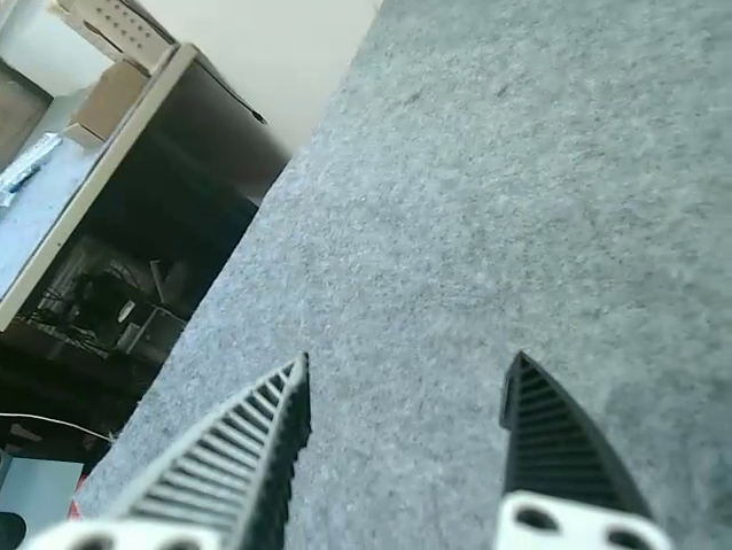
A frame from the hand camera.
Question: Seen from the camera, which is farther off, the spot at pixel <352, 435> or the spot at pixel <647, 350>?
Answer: spot at pixel <352, 435>

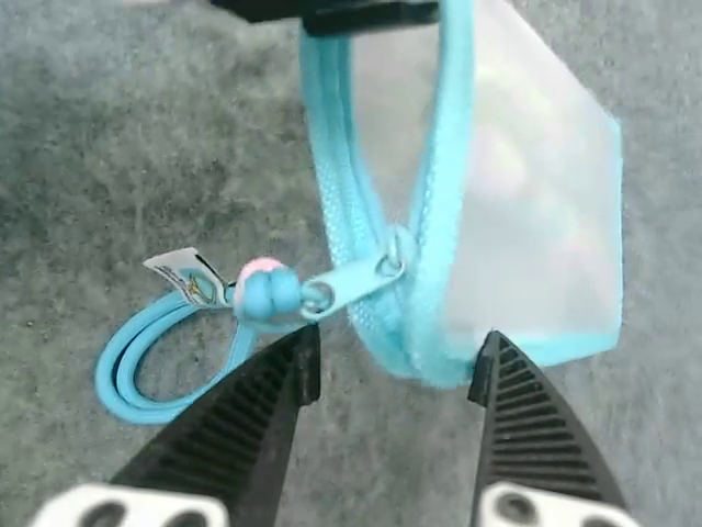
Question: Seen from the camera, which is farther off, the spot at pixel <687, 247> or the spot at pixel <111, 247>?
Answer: spot at pixel <687, 247>

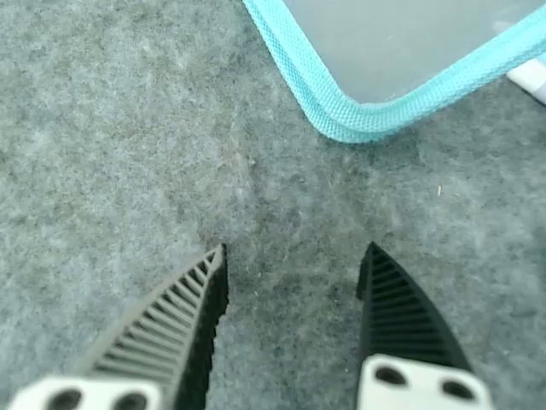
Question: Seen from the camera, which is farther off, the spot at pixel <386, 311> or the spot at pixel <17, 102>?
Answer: spot at pixel <17, 102>

